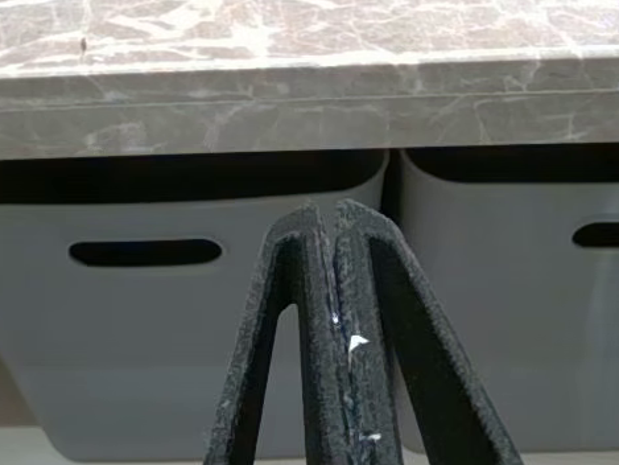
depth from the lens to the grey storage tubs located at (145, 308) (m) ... 0.475
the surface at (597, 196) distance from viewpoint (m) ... 0.423
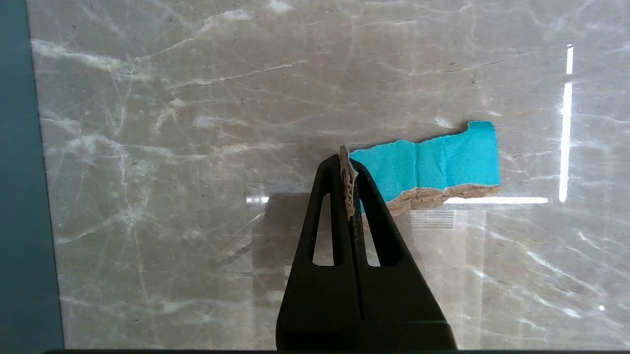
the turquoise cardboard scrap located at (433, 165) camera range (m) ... 0.140
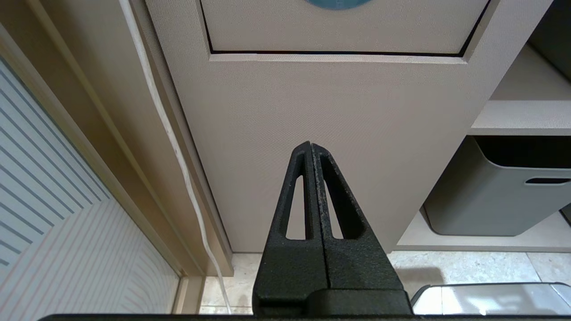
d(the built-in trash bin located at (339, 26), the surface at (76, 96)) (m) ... 0.285
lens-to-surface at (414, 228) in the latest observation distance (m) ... 0.727
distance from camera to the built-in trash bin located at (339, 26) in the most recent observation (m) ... 0.315
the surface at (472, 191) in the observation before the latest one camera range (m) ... 0.140
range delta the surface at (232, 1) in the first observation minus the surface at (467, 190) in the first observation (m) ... -0.119
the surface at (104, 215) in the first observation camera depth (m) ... 0.415
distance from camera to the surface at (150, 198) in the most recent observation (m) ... 0.466
